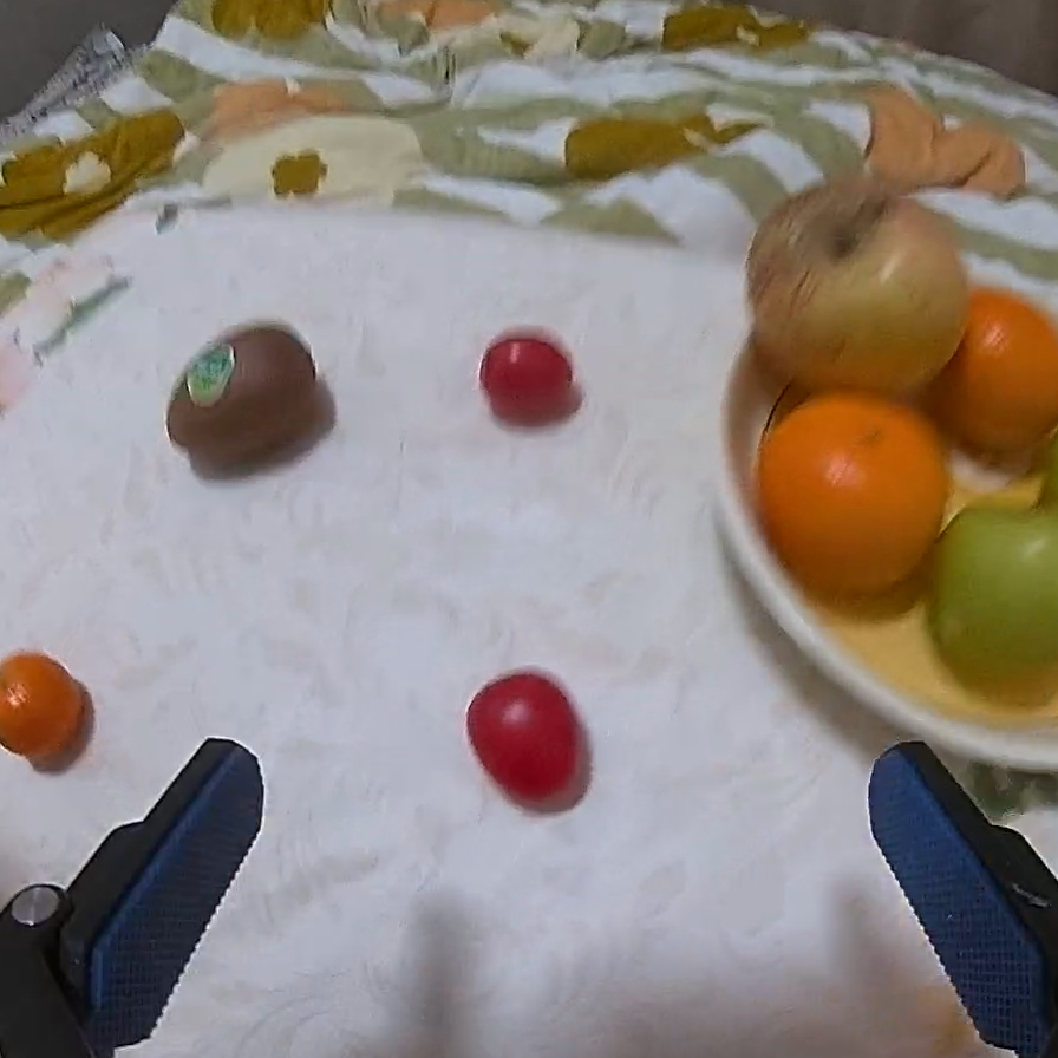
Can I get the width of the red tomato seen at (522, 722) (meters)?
The red tomato seen at (522, 722) is approximately 0.027 m in width.

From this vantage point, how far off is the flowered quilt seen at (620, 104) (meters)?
In this image, the depth of the flowered quilt is roughly 0.738 m.

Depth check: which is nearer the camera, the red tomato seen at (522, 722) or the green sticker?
The nearer to the camera, of the red tomato seen at (522, 722) and the green sticker, is the red tomato.

